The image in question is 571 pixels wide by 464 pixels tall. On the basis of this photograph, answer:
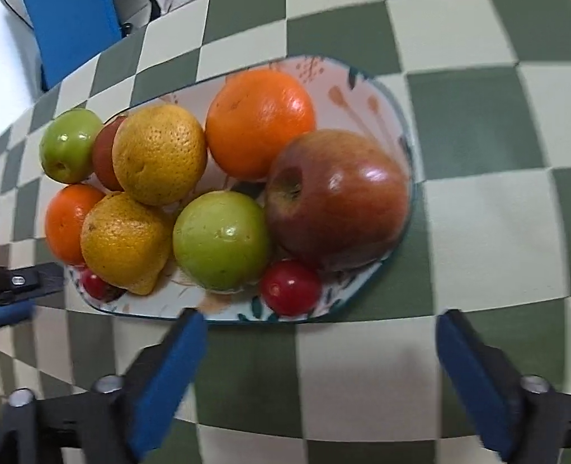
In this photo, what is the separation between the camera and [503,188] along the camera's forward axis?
16.6 cm

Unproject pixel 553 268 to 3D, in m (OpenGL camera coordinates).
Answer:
(0.148, -0.022, -0.149)

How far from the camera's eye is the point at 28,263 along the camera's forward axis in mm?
327

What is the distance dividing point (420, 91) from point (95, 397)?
222mm

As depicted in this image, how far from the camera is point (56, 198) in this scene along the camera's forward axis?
222 millimetres

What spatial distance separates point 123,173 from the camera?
0.172m

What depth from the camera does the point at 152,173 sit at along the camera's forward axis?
0.553 ft

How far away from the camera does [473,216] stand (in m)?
0.171

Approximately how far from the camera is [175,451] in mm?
220

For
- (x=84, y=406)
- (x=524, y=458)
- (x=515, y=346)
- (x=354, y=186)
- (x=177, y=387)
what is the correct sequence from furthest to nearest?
(x=515, y=346), (x=354, y=186), (x=177, y=387), (x=84, y=406), (x=524, y=458)

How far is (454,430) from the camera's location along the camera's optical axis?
15.6cm

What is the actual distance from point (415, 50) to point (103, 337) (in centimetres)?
33.2

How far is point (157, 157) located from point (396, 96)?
0.481ft

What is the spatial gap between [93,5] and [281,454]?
3.281 feet

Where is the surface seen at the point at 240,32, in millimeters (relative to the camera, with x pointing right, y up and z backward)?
(-42, 167, -254)

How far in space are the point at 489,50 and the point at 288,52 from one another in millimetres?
145

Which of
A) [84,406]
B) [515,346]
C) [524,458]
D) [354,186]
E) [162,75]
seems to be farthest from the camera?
[162,75]

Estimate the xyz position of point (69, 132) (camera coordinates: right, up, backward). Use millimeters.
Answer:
(-160, 70, -210)

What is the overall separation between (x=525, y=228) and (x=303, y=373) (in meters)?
0.154

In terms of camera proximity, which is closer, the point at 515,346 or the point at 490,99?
the point at 515,346

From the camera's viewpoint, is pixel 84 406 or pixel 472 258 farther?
pixel 472 258

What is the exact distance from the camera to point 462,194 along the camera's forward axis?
0.175 metres

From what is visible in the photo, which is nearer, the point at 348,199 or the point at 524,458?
the point at 524,458
